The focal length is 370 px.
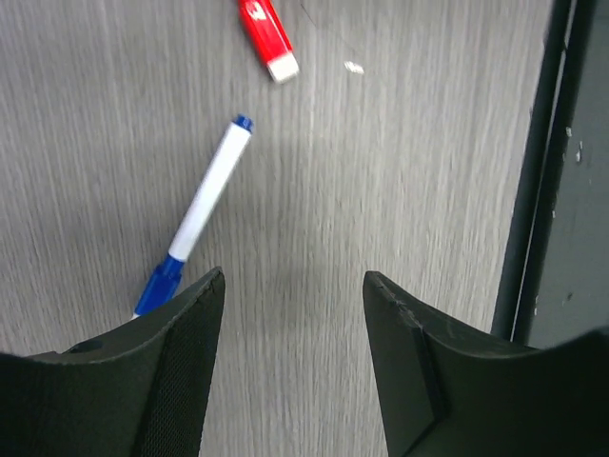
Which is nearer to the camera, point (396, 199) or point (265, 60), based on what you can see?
point (265, 60)

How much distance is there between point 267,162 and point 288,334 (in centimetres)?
9.4

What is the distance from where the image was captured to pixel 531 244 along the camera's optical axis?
8.50 inches

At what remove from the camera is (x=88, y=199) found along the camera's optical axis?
6.57 inches

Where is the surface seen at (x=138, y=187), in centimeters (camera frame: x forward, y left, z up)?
(16.9, 7.6, 2.0)

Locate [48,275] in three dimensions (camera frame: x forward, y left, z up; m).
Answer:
(0.173, 0.121, -0.021)

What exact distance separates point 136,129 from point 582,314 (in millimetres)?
276

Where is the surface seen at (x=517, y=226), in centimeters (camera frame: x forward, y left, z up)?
(21.1, -12.0, 0.3)

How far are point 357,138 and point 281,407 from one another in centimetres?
15.8

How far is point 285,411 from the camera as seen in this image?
0.719 feet

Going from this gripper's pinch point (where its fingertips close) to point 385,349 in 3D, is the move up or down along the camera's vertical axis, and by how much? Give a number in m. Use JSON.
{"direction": "down", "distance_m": 0.017}

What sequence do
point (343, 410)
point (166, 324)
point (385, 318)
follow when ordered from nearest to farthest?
point (166, 324) < point (385, 318) < point (343, 410)

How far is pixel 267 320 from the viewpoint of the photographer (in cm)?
20.0

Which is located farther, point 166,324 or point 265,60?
point 265,60

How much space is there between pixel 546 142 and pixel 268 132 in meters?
0.15

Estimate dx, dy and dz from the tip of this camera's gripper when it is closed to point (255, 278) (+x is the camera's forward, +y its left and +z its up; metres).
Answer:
(0.042, 0.022, -0.006)

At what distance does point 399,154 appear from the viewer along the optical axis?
0.19 m

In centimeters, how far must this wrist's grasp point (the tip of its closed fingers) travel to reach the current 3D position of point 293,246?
4.2

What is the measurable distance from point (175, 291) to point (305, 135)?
0.316 ft

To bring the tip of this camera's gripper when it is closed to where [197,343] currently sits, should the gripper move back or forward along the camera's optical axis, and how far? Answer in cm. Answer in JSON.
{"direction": "back", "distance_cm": 4.2}

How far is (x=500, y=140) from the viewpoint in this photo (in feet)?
0.63

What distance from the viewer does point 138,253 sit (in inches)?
7.00

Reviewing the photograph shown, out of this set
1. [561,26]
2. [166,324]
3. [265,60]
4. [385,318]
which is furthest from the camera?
[561,26]

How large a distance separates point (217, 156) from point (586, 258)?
0.22 m

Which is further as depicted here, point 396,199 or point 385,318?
point 396,199

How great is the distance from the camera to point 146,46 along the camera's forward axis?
0.15 metres

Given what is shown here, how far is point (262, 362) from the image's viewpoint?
0.21m
